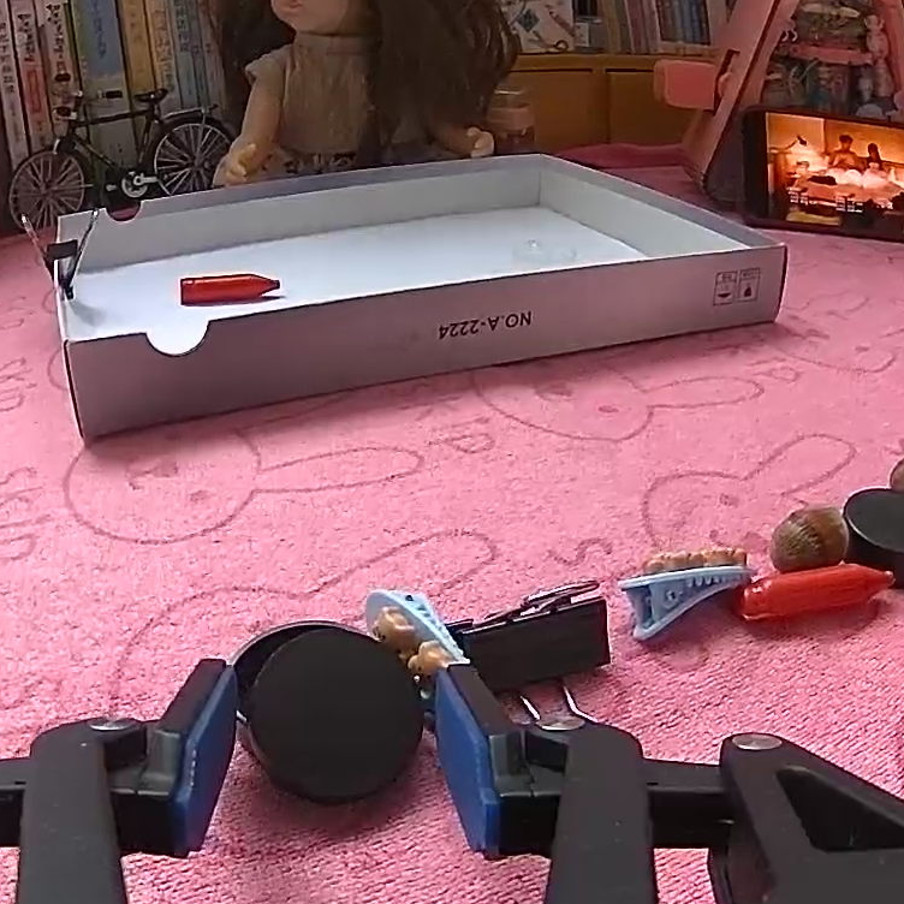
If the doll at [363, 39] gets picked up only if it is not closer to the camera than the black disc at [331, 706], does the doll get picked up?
yes
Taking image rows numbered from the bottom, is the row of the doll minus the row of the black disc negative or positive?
positive
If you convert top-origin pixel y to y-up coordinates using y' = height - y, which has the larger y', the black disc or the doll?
the doll
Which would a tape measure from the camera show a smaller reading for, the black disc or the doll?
the black disc
